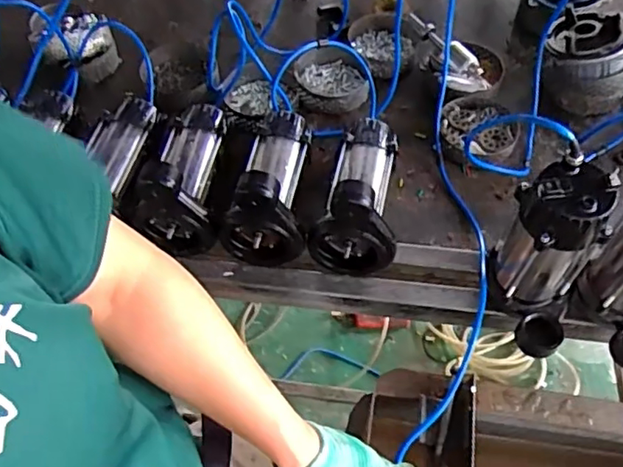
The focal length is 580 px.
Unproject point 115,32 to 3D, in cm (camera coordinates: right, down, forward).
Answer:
(-34.4, -35.1, 101.6)

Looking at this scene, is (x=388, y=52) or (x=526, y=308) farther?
(x=388, y=52)

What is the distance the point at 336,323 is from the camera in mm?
1638

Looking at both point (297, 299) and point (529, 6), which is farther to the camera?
point (529, 6)

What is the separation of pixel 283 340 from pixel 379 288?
2.691 feet

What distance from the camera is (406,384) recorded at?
2.493 ft

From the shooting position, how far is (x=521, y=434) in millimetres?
790

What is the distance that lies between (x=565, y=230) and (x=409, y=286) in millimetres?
254

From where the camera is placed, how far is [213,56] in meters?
1.026

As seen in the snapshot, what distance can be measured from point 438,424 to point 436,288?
0.677ft

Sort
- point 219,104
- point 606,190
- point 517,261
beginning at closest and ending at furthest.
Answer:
point 606,190, point 517,261, point 219,104

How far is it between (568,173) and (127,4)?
946 mm

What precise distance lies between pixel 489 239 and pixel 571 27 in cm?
40.6

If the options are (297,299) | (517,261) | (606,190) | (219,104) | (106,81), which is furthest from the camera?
(106,81)

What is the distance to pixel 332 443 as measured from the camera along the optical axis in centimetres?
56.7

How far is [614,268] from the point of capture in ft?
2.491

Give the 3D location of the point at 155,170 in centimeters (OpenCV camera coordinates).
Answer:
(-19.9, -8.0, 74.1)

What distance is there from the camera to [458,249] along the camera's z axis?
867 mm

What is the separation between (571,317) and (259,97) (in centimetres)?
62.1

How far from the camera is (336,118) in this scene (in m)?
1.043

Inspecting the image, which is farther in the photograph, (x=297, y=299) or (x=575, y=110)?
(x=575, y=110)

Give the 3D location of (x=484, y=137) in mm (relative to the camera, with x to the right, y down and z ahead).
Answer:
(287, -159, 962)

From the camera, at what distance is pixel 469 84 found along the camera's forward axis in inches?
38.76
